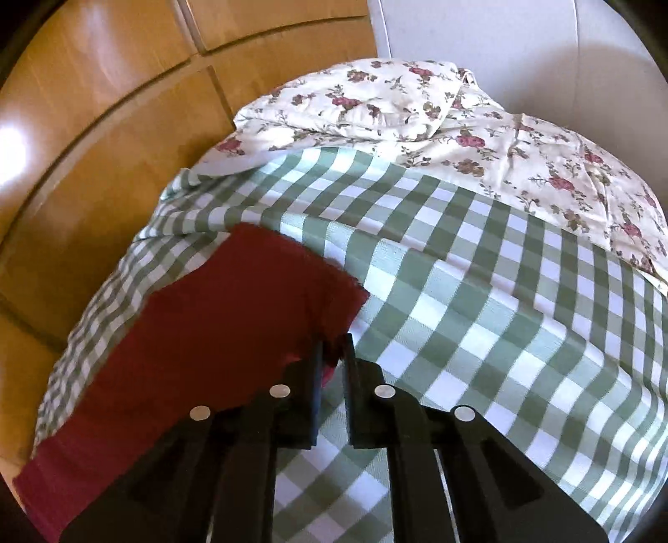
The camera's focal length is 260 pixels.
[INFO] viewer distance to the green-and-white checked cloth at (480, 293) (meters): 0.124
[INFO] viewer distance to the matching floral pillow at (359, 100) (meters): 0.254
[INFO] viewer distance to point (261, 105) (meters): 0.276
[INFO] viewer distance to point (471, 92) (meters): 0.268
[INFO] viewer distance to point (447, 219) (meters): 0.168
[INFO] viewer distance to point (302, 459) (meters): 0.110
